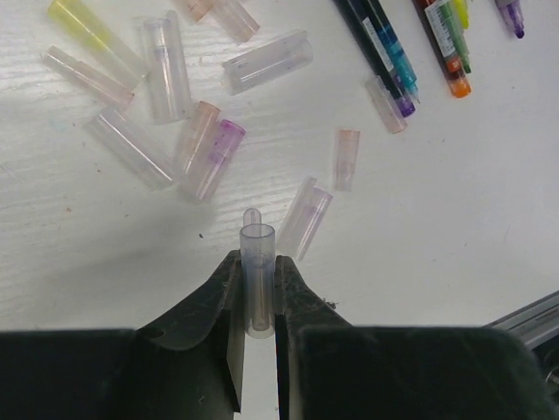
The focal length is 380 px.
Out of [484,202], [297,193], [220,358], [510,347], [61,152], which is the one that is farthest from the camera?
[484,202]

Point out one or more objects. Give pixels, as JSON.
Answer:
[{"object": "clear pen cap", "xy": [258, 245]}]

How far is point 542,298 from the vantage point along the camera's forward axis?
0.327 m

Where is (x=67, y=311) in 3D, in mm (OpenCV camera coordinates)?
(-95, 45, 166)

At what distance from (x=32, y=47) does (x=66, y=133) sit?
32 mm

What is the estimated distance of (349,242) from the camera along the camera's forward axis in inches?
8.80

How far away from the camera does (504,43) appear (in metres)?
0.240

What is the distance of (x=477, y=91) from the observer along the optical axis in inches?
9.42

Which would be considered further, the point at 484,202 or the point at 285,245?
the point at 484,202

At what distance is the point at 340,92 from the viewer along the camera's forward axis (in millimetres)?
199

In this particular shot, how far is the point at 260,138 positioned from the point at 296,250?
0.213 feet

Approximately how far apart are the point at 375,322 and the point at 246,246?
0.150 m

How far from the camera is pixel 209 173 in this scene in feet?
0.588

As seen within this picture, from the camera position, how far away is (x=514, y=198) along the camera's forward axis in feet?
0.913

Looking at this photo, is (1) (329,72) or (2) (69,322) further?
(1) (329,72)

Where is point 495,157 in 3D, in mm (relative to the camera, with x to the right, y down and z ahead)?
(149, -36, 261)

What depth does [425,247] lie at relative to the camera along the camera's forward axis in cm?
25.1

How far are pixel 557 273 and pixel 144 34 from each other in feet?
1.208
